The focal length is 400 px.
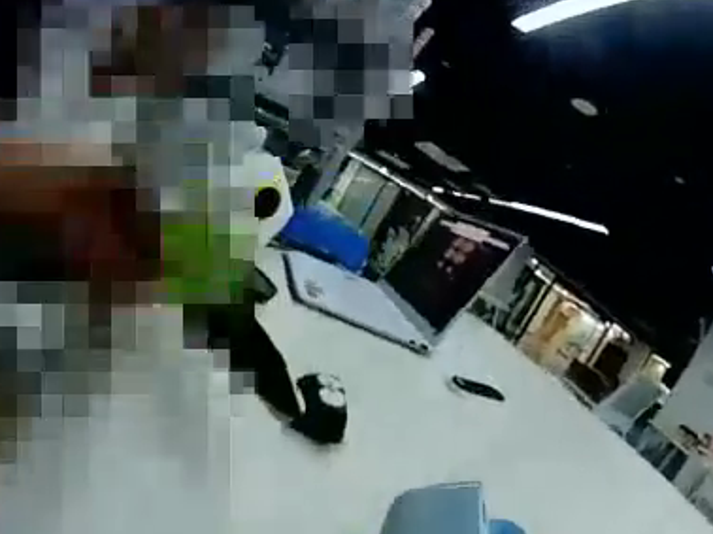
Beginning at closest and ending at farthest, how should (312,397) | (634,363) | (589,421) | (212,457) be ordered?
1. (212,457)
2. (312,397)
3. (589,421)
4. (634,363)

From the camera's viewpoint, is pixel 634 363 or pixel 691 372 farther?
pixel 634 363

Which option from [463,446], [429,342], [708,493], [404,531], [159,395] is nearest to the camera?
[404,531]

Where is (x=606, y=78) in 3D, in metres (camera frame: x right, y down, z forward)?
(1.652, -1.502, 2.247)

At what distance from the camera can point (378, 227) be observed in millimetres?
5741

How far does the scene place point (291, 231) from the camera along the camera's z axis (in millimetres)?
1149

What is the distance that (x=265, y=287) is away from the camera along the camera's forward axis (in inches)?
19.91

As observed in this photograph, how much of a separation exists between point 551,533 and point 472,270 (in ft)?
1.582

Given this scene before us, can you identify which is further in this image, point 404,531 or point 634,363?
point 634,363

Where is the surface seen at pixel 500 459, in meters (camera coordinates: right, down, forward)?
(0.159, 0.214, 0.385)

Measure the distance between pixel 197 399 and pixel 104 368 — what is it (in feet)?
0.237

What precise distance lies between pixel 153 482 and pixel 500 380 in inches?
29.14

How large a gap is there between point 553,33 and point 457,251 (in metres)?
2.488

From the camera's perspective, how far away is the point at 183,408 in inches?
9.26

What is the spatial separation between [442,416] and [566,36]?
2.837 metres

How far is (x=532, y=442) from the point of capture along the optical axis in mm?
489

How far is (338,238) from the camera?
115.7cm

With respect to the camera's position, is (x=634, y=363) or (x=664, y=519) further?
(x=634, y=363)

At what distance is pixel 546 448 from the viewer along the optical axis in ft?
1.614

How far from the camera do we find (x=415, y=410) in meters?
0.412

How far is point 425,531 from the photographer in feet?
0.313

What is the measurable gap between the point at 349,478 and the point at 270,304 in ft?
0.989

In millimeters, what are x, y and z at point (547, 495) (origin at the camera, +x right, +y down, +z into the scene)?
(206, 247, 345)
